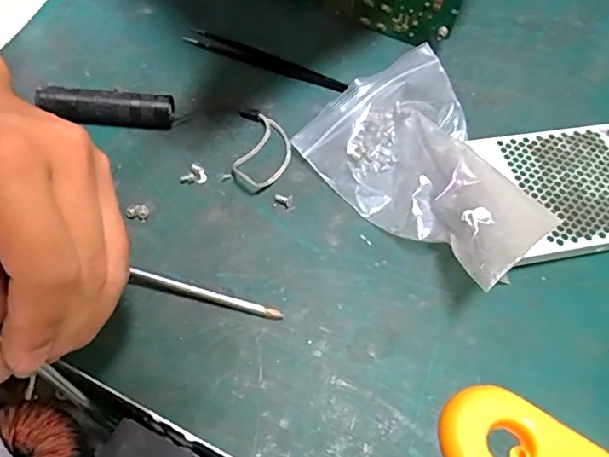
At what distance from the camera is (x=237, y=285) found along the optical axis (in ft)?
0.961

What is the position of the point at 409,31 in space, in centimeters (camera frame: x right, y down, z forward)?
(7.7, -14.4, 39.4)

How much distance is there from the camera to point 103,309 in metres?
0.212

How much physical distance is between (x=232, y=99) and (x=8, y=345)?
229 mm

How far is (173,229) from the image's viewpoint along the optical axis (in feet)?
1.000

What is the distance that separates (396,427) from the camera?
0.263 meters

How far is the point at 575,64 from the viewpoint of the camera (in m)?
0.406

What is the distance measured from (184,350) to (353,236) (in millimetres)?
116

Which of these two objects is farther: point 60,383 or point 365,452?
point 365,452

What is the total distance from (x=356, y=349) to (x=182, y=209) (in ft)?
0.424

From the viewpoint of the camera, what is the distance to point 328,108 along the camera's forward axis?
1.091 feet

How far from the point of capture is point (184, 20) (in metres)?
0.400

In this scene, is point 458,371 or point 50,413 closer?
point 50,413

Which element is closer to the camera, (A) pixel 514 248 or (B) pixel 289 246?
(A) pixel 514 248

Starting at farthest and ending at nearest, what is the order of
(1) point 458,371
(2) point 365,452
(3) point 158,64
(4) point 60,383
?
(3) point 158,64 → (1) point 458,371 → (2) point 365,452 → (4) point 60,383

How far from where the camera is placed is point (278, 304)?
0.290m

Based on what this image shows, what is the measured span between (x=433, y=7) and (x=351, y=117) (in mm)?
109

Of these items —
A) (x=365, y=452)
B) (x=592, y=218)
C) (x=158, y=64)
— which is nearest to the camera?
(x=365, y=452)

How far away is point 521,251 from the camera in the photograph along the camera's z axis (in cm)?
25.9

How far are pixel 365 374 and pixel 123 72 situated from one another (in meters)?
0.259

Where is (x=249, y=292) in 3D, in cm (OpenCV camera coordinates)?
(-3.0, 3.5, 29.1)

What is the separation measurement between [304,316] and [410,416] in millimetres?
73

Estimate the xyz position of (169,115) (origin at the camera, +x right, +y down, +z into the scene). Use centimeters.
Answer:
(-8.7, -7.2, 33.9)
